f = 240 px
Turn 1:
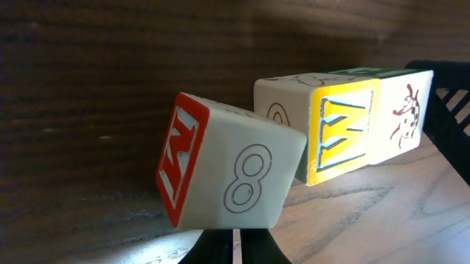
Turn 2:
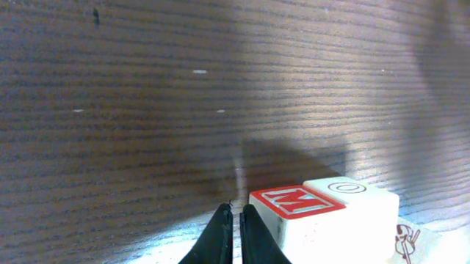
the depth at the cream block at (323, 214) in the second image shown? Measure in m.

0.09 m.

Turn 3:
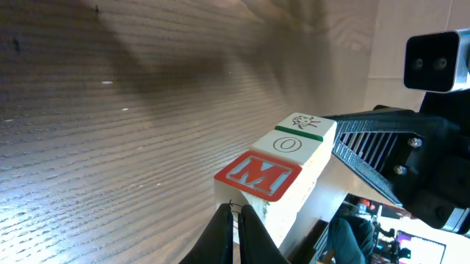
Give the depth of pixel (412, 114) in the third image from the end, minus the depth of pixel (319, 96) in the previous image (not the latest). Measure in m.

-0.03 m.

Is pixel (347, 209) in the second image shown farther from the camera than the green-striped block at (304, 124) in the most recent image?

No.

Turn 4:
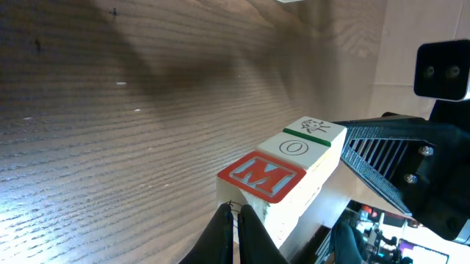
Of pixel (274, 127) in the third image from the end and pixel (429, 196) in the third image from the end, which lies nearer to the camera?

Pixel (274, 127) in the third image from the end.

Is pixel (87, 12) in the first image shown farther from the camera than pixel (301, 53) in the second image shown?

No.

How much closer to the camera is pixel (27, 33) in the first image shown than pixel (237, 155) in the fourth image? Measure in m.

0.18 m.

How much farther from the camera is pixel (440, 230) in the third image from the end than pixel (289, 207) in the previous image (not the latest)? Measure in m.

0.08 m.

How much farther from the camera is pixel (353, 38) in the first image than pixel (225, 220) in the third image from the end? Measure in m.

0.03 m.

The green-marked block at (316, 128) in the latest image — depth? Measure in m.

0.14 m.

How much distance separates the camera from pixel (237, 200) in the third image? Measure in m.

0.10 m.

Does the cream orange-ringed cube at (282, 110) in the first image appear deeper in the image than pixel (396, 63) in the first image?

No.

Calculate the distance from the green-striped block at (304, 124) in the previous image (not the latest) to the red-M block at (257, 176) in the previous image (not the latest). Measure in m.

0.06 m.

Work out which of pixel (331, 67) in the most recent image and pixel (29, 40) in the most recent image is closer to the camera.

Pixel (29, 40) in the most recent image.

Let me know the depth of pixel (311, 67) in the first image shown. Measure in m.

0.10 m.

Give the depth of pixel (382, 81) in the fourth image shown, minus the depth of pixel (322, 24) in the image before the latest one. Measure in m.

0.40 m.

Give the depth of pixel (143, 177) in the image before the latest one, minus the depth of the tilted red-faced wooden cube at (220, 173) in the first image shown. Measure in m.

0.10 m.

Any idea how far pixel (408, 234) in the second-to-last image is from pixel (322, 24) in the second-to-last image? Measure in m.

2.75 m.

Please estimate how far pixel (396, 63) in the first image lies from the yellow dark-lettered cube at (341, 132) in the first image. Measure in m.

0.08 m.

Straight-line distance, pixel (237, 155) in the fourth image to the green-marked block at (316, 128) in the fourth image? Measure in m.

0.11 m.

